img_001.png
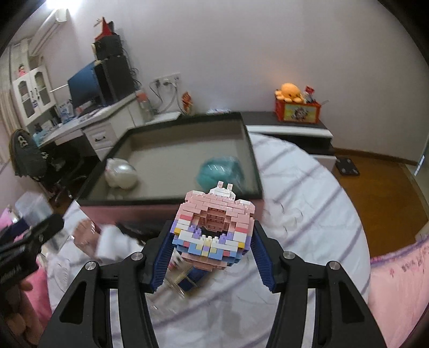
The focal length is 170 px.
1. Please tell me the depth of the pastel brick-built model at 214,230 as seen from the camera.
About 11.2 cm.
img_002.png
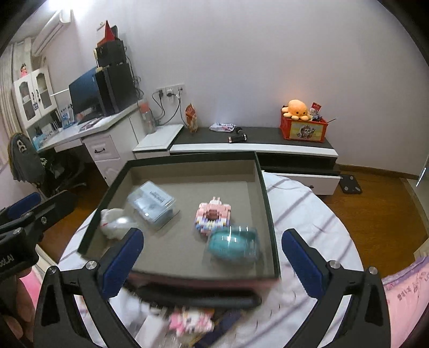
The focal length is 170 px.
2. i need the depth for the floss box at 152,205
Roughly 26.2 cm.
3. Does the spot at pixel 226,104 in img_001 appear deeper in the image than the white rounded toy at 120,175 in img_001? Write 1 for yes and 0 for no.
1
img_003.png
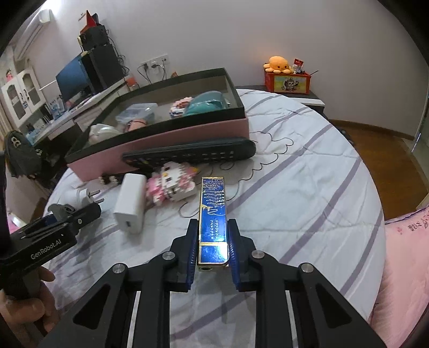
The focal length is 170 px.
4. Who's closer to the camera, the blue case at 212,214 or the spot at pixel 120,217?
The blue case at 212,214 is closest.
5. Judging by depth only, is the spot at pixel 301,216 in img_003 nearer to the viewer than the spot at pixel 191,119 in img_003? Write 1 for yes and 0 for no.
1
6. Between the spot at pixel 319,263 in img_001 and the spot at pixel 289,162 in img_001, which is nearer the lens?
Should be the spot at pixel 319,263 in img_001.
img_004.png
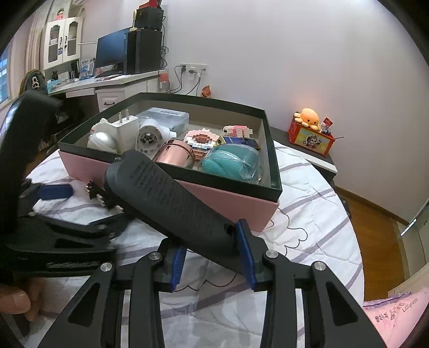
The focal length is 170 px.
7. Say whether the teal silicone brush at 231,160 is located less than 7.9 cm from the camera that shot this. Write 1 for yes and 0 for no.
0
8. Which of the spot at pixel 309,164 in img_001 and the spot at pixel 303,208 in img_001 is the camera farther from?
I think the spot at pixel 309,164 in img_001.
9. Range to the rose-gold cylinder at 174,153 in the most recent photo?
The camera is 17.2 cm from the rose-gold cylinder at 174,153 in the most recent photo.
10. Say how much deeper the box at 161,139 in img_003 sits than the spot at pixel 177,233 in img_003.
Roughly 3.2 cm.
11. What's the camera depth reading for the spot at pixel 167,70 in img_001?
Depth: 106.8 cm.
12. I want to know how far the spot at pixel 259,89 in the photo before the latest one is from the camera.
I'd say 106.7 cm.
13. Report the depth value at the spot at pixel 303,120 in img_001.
About 100.7 cm.
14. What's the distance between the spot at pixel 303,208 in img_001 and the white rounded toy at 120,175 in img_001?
~28.7 cm
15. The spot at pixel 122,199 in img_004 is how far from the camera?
Looks like 6.5 cm.
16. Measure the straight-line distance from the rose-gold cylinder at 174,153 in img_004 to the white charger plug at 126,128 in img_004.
That's roughly 9.7 cm.
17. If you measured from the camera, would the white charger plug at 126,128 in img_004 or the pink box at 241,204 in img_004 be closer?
I'd say the pink box.
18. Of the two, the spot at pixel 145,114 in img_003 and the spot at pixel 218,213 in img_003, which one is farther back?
Looks like the spot at pixel 145,114 in img_003.
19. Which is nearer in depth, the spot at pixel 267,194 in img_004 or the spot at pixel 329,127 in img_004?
The spot at pixel 267,194 in img_004, I think.
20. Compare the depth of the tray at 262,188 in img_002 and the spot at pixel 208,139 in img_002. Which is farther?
The spot at pixel 208,139 in img_002 is deeper.
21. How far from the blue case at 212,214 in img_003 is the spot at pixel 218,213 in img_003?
~0.4 cm
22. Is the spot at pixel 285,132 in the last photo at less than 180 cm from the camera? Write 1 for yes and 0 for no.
1
